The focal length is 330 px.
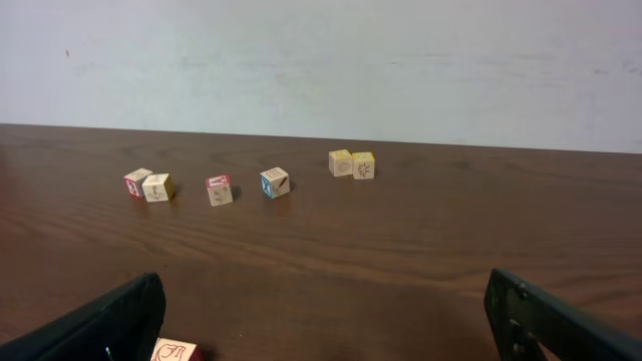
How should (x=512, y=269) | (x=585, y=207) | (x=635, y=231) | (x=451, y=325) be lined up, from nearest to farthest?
(x=451, y=325) → (x=512, y=269) → (x=635, y=231) → (x=585, y=207)

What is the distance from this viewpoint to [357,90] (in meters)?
0.557

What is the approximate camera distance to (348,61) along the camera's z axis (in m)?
0.537

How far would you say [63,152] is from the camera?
62.0 centimetres

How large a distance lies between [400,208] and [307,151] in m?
0.219

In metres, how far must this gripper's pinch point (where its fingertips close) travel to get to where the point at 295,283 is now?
0.237

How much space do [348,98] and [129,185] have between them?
14.56 inches

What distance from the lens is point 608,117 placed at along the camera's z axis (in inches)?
19.51

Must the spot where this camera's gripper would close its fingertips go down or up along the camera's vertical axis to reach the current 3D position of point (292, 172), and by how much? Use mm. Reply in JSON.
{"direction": "up", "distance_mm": 45}

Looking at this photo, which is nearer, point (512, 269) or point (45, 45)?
point (512, 269)

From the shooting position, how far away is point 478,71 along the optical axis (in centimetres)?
50.2

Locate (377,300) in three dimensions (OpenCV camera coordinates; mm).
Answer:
(55, 111, 299)

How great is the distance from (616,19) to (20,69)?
3.567ft

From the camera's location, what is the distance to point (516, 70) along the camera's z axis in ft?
1.609

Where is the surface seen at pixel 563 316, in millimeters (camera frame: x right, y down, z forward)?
(50, 28, 66)

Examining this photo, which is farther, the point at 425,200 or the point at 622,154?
the point at 622,154

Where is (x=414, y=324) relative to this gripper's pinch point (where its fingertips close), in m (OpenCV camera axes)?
(0.082, 0.089, 0.181)

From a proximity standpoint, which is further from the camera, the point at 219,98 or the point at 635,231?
the point at 219,98

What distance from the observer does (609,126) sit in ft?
1.645

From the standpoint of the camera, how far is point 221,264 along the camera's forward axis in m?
0.347

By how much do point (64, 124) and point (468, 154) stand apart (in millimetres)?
877

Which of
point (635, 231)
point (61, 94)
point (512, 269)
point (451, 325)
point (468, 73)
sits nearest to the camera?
point (451, 325)

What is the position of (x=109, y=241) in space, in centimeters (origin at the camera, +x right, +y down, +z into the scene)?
(-25.0, 7.4, 38.8)

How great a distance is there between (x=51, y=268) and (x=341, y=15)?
0.506 m

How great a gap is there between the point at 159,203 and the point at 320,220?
23.1cm

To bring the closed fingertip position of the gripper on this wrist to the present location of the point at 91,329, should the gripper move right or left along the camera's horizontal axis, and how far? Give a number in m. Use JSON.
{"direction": "left", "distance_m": 0.047}

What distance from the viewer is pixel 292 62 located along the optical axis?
560 millimetres
